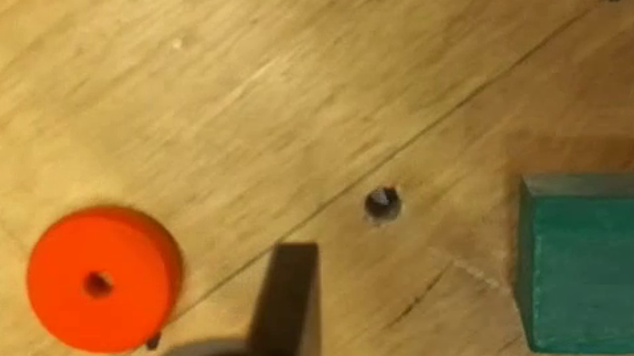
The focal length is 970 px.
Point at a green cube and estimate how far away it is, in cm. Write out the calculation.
Position in the image: (612, 257)
Edge pixels: (614, 172), (614, 354)
Apparent span = 354 - 172 = 182 px
True span ≈ 4.2 cm
Depth = focal length × true span / apparent span = 970 × 4.2 / 182 = 22.4 cm
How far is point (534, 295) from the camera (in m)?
0.219
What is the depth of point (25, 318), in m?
0.252
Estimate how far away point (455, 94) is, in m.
0.238
